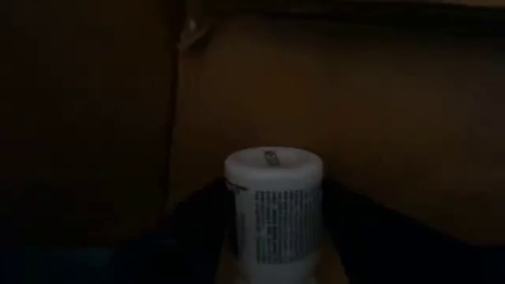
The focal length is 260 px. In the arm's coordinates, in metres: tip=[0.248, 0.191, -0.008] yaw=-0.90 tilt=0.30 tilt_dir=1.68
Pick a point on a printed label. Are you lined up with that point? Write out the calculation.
Printed label: pixel (274, 207)
Where the gripper would land: (278, 188)
Offset right in the image ≈ 0.003 m
Offset up in the image ≈ 0.003 m
Image right, in the arm's axes = (cos(yaw), sin(yaw)) = (cos(-0.90), sin(-0.90)) = (0.622, -0.783)
Image up, in the arm's axes = (-sin(yaw), cos(yaw)) = (0.783, 0.622)
Move = offset right × image right + offset up × image up = 0.003 × (0.622, -0.783) + 0.003 × (0.783, 0.622) = (0.004, 0.000) m
New position = tip + move = (0.248, 0.191) + (0.004, 0.000) = (0.252, 0.191) m
Length of the move = √(0.004² + 0.000²) = 0.004 m
Lined up (within 0.02 m)? 0.004 < 0.02, so yes
